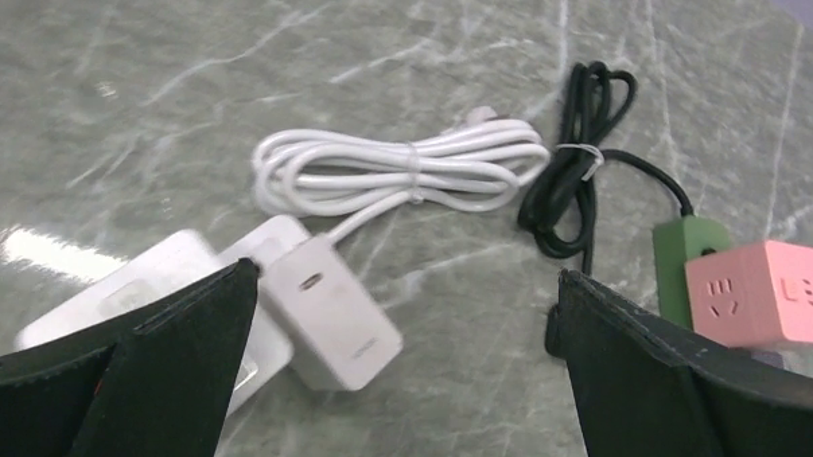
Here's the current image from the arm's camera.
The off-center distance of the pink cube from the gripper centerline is 20.1 cm right.
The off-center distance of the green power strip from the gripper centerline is 18.5 cm right.
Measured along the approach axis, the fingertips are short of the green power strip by 14.5 cm.
